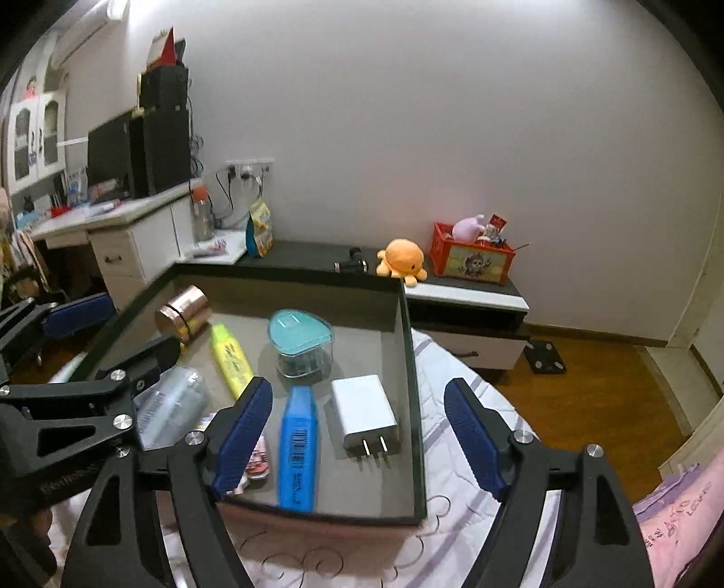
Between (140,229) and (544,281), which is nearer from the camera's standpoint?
(140,229)

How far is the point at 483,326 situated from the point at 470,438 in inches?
41.03

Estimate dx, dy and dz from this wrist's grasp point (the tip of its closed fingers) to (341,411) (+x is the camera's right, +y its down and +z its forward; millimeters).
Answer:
(-12, 36, 60)

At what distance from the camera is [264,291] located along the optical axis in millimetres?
297

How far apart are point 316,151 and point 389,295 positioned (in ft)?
3.297

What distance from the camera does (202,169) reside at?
1.080m

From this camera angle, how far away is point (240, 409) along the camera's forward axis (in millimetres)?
87

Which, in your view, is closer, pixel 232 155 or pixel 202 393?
pixel 202 393

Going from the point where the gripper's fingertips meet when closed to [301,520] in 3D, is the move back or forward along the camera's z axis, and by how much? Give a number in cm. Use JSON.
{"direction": "back", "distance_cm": 2.4}

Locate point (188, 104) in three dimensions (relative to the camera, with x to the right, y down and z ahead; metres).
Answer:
(-0.773, -0.949, 0.848)

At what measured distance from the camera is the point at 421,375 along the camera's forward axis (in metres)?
0.253

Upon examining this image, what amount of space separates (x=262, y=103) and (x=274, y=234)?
63.8 centimetres

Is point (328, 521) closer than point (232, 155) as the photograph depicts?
Yes

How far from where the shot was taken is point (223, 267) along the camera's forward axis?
0.290 meters

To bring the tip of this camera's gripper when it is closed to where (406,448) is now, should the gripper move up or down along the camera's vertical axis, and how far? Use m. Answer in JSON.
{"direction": "down", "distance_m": 0.051}

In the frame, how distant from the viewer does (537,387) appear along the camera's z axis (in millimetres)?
1112

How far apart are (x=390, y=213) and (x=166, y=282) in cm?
104.8

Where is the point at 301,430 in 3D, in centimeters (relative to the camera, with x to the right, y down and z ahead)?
(-3.7, 8.3, 17.7)

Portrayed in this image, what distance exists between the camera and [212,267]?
29.0 cm

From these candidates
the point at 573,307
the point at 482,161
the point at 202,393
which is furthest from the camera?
the point at 573,307

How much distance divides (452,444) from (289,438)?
12.4 cm

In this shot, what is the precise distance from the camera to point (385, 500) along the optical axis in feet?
0.506

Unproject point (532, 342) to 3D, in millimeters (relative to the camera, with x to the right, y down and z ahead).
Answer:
(1015, 185, 1372)

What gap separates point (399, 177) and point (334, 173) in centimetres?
27.6

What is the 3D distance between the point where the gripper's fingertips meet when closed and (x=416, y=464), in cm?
5.7

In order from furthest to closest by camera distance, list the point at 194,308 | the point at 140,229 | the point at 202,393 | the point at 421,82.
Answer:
the point at 421,82
the point at 140,229
the point at 194,308
the point at 202,393

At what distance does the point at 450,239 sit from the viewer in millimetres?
1025
